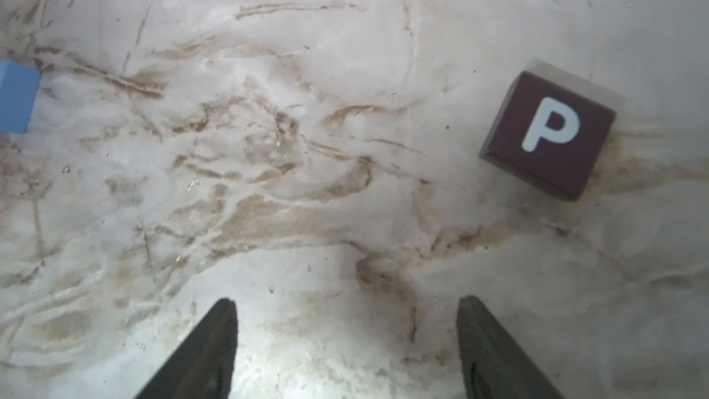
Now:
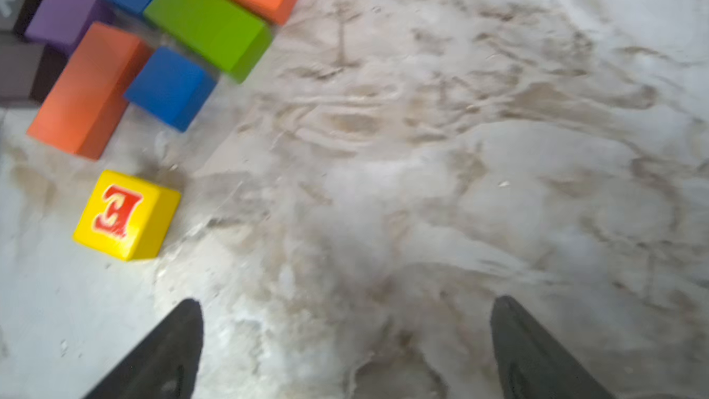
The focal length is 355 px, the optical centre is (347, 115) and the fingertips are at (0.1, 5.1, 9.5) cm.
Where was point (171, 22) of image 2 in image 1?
out of view
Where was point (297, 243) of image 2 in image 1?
out of view
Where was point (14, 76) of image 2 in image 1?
out of view
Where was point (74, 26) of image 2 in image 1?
out of view
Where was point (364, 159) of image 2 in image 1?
[81, 368]
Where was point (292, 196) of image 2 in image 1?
out of view
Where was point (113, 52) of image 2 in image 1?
out of view
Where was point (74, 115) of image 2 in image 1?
out of view
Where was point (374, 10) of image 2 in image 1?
[65, 172]
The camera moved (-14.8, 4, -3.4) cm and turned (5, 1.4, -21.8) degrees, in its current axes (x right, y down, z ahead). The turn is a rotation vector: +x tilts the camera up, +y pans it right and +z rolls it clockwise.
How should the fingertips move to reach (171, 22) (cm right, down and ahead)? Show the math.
Match in image 1: out of view, so can't triangulate
Estimated depth ≈ 17.8 cm
Right of the camera ≈ -8.9 cm
Down from the camera ≈ -4.3 cm
From the fingertips = (right, down, depth) − fingertips = (-8.9, -4.3, 17.8) − (0.1, 5.1, 9.5) = (-9.0, -9.4, 8.3) cm
If I closed now, would that point be between the fingertips? no
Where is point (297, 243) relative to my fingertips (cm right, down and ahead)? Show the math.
Match in image 1: out of view, so can't triangulate
Estimated depth ≈ 15.7 cm
Right of the camera ≈ -2.2 cm
Down from the camera ≈ 5.3 cm
From the fingertips = (right, down, depth) − fingertips = (-2.2, 5.3, 15.7) − (0.1, 5.1, 9.5) = (-2.3, 0.2, 6.2) cm
If I closed now, would that point be between the fingertips? no
